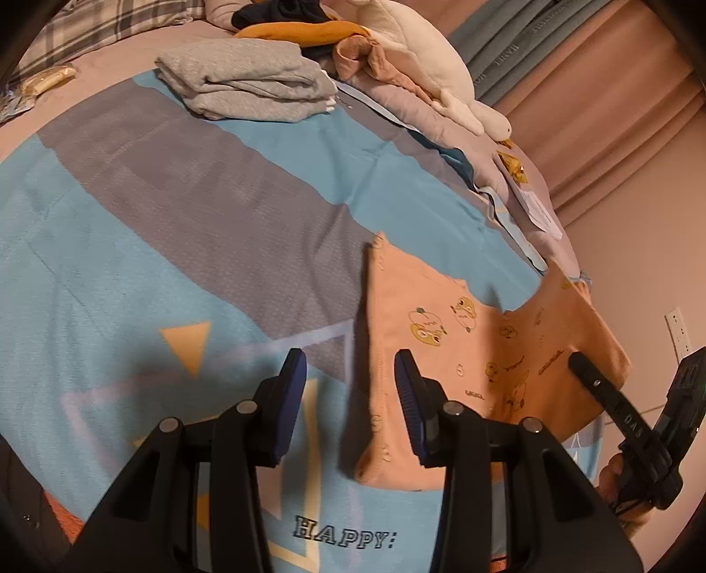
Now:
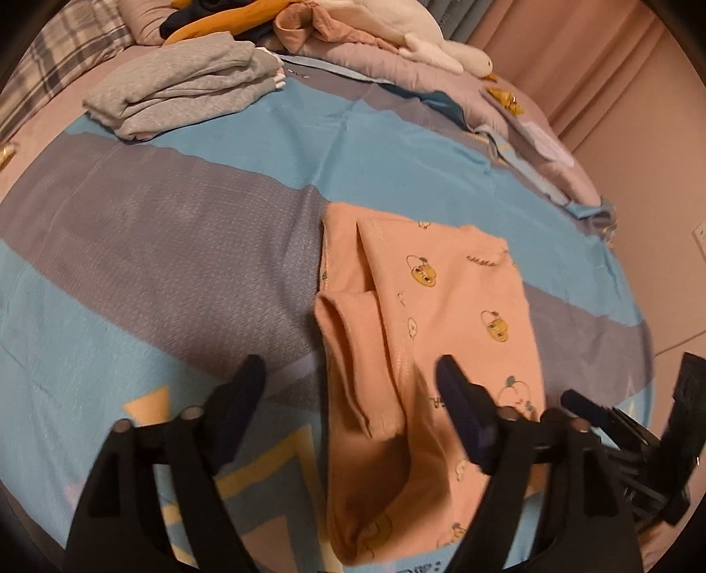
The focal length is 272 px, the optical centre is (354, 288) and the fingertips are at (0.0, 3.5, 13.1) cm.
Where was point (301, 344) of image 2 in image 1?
[322, 317]
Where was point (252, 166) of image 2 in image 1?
[300, 174]
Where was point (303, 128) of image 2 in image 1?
[343, 154]
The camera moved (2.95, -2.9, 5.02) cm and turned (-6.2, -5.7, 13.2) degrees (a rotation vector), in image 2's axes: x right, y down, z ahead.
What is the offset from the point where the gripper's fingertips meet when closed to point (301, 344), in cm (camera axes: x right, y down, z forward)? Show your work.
Match in image 1: (322, 317)
Lens distortion: small
Corrected for the turn = (322, 317) rotated by (6.2, 5.7, -13.2) degrees = (353, 291)
Parallax in y = 291 - 344 = -53 px
Pixels from centre = 291 - 288 = 3 px
Depth = (focal length * move down - pixels from centre * move ahead) / parallax = (272 * (-2.9) - 3 * 5.02) / (-53) = (-788.8 - 15.06) / (-53) = -803.86 / (-53) = 15.2 cm
Right of the camera = (x - centre x) * depth / focal length = (301 - 354) * 15.2 / 272 = -3.0 cm
Down from the camera = (y - centre y) * depth / focal length = (344 - 288) * 15.2 / 272 = 3.1 cm
From the fingertips = (right, down, depth) - fingertips = (-3.0, 3.1, 15.2) - (0.0, 3.5, 13.1) = (-3.0, -0.4, 2.1) cm
Would closing now pinch that exact spot? no
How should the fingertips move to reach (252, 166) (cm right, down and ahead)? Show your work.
Match in image 1: (300, 174)
Lens distortion: too large to triangulate
Estimated depth ≈ 21.3 cm
Right of the camera ≈ -9.1 cm
Down from the camera ≈ -10.9 cm
From the fingertips = (right, down, depth) - fingertips = (-9.1, -10.9, 21.3) - (0.0, 3.5, 13.1) = (-9.1, -14.4, 8.2) cm
Would closing now pinch that exact spot? no
